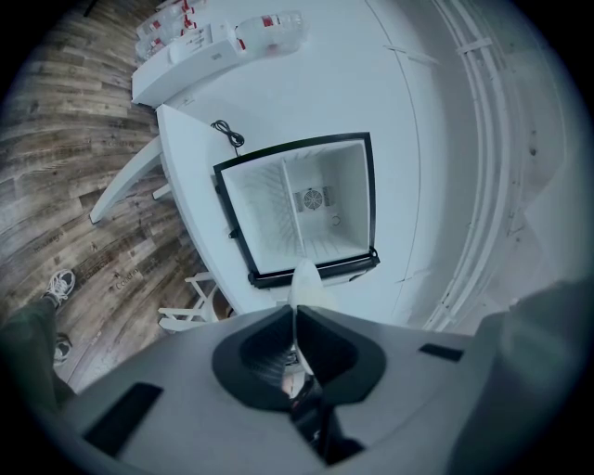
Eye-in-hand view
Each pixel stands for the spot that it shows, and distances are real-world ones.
Distance (the spot at (417, 180), the spot at (341, 281)): 1159 mm
d(the spot at (379, 277), the spot at (403, 239)): 498 mm
the spot at (423, 231) range from camera: 1203 mm
the spot at (364, 198) depth (from camera): 412 mm
less depth (the spot at (379, 277) vs the spot at (403, 239)): The spot at (403, 239)
the spot at (341, 281) observed depth: 743 mm
the spot at (417, 180) camera depth: 979 mm
